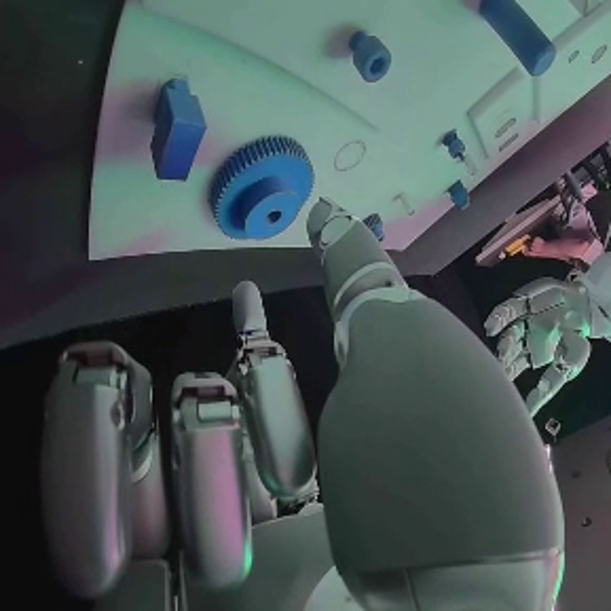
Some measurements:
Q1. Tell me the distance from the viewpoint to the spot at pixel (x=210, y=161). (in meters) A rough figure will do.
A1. It's 0.13 m away.

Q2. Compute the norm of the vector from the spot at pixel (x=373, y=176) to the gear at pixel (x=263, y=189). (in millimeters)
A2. It comes to 107 mm.

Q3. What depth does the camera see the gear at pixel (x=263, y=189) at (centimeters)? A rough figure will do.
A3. About 14 cm from the camera.

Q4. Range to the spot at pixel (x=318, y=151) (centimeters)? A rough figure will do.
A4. I'd say 16 cm.

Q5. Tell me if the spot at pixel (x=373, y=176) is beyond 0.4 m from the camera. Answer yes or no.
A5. no

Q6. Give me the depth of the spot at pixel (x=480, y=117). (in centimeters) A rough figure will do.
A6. Estimated at 19 cm.

